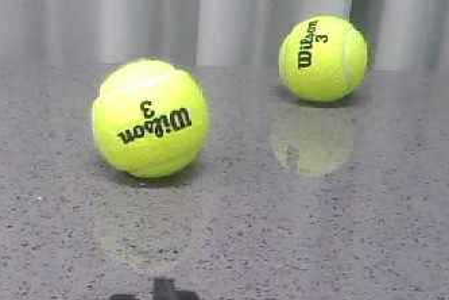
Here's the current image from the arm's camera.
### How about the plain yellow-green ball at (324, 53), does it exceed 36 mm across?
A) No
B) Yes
B) Yes

